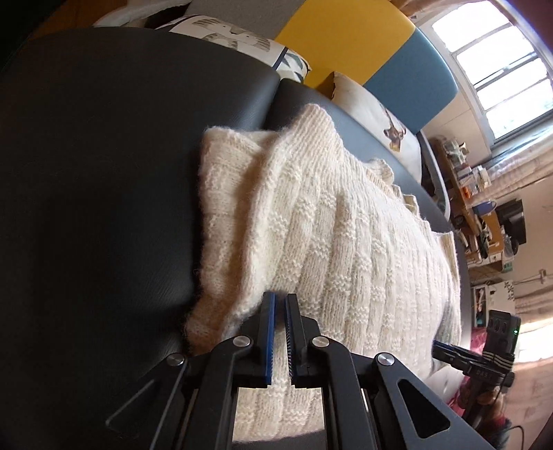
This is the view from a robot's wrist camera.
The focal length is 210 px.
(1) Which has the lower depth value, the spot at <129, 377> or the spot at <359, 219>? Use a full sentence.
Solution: Depth-wise, of the spot at <129, 377> and the spot at <359, 219>, the nearer is the spot at <129, 377>.
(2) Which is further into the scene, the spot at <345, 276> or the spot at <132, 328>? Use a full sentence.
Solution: Comparing how far the spot at <345, 276> and the spot at <132, 328> are from the camera, the farther is the spot at <345, 276>.
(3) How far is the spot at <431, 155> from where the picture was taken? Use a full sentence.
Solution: Looking through the camera, the spot at <431, 155> is about 700 millimeters away.
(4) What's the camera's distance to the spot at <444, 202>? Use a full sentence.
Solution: Seen from the camera, the spot at <444, 202> lies at a depth of 615 millimeters.
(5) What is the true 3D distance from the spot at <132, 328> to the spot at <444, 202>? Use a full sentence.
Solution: The distance separating the spot at <132, 328> and the spot at <444, 202> is roughly 918 millimeters.
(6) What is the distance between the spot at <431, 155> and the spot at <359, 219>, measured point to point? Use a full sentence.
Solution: The estimated distance from the spot at <359, 219> to the spot at <431, 155> is 909 millimeters.
